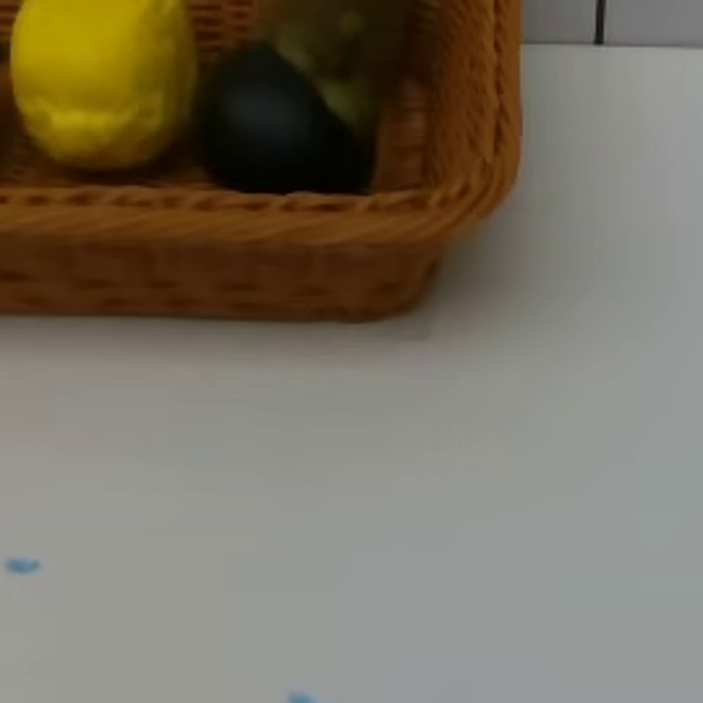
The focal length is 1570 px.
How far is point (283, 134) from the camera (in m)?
0.531
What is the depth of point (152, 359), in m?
0.531
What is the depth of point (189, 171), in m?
0.583
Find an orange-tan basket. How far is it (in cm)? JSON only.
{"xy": [30, 236], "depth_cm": 48.4}
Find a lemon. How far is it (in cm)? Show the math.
Location: (100, 35)
Edge pixels: (11, 64), (194, 64)
Apparent span = 194 - 11 = 183 px
Actual span ~ 6.1 cm
Distance = focal length * actual span / apparent span = 1570 * 6.1 / 183 = 52.3 cm
